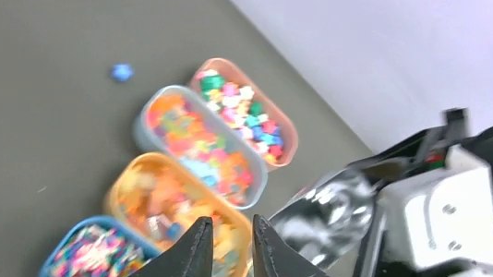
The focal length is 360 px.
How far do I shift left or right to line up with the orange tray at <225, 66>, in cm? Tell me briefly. 1.0 centimetres to the left or so.
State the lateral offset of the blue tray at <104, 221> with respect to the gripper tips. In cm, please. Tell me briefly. Should be 12.9 centimetres to the left.
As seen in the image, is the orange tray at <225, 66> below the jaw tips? No.
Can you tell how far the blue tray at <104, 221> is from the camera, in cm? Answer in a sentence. It's 36.8 centimetres away.
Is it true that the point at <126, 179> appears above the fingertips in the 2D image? Yes.
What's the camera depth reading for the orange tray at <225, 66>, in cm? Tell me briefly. 55.0 centimetres.
